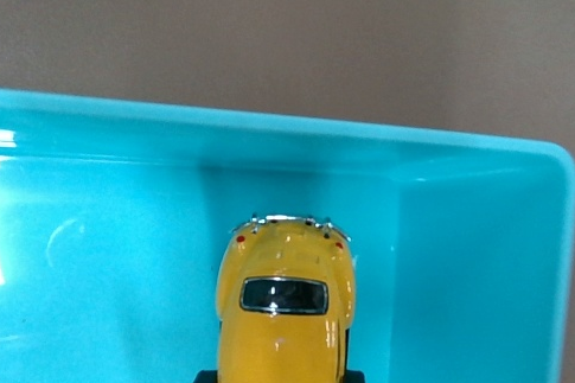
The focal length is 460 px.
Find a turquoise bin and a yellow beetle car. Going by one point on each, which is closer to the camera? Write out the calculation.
Turquoise bin: at (82, 215), depth: about 19.6 cm
Yellow beetle car: at (285, 300), depth: about 13.9 cm
Compare the depths: 13.9 < 19.6
Closer: yellow beetle car
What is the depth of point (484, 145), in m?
0.157
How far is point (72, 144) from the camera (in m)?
0.171
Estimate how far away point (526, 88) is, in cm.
26.4
